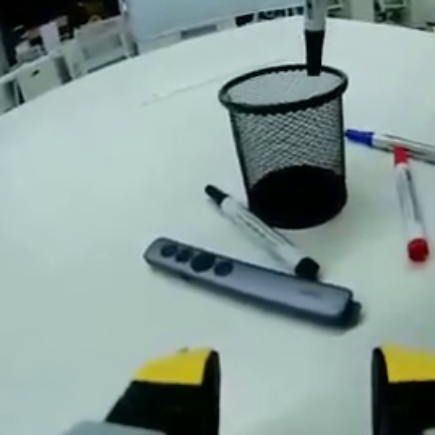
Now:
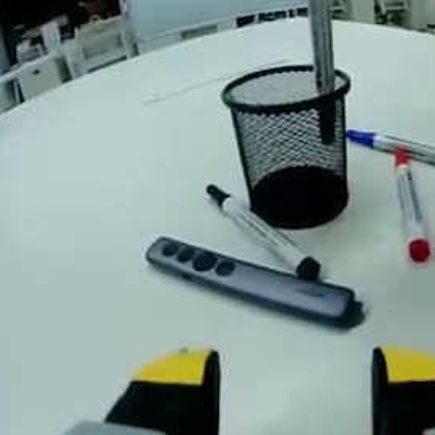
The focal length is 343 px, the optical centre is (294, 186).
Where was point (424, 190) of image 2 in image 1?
[423, 189]
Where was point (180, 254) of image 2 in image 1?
[179, 254]
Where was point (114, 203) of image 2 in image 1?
[113, 204]
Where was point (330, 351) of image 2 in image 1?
[329, 351]
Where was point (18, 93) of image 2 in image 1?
[18, 94]
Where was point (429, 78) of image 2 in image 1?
[428, 76]
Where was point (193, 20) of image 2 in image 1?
[193, 19]
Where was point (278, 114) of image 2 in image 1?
[275, 114]
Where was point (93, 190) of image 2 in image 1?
[92, 191]
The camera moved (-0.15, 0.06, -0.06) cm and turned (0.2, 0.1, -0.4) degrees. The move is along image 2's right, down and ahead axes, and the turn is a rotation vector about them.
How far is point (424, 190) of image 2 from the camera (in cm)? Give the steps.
In image 1: (423, 189)
Lens distortion: too large to triangulate
Depth by eye ≈ 27.1 cm
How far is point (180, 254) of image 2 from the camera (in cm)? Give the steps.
In image 1: (179, 254)
Lens distortion: too large to triangulate
Depth by eye ≈ 22.3 cm
